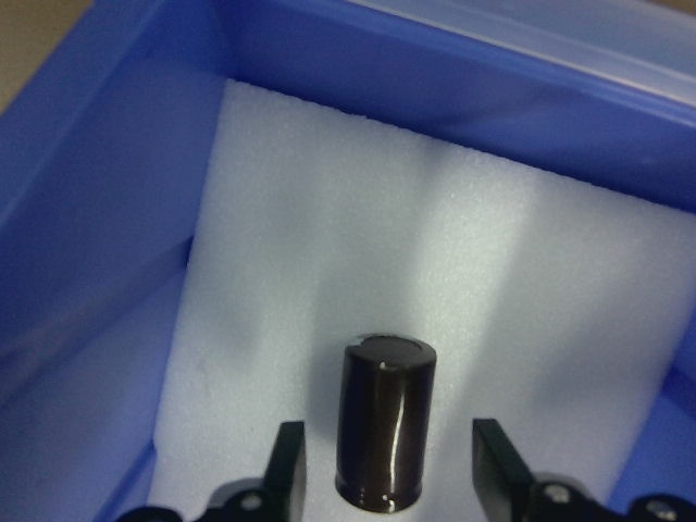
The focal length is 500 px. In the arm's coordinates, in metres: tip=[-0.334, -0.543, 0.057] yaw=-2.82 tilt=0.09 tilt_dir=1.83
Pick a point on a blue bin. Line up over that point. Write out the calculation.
Blue bin: at (107, 135)
Where the gripper would land: (386, 426)
Error right in the image ≈ -0.062 m
Error up in the image ≈ 0.095 m
Image right, in the arm's axes = (cos(yaw), sin(yaw)) = (cos(-2.82), sin(-2.82)) = (-0.949, -0.316)
Image up, in the arm's axes = (-sin(yaw), cos(yaw)) = (0.316, -0.949)
Move = error right × image right + error up × image up = -0.062 × (-0.949, -0.316) + 0.095 × (0.316, -0.949) = (0.089, -0.071) m
New position = tip + move = (-0.334, -0.543) + (0.089, -0.071) = (-0.245, -0.614) m
Distance to move = √(0.089² + (-0.071)²) = 0.114 m
Already lined up (within 0.02 m)? 0.114 ≥ 0.02, so no
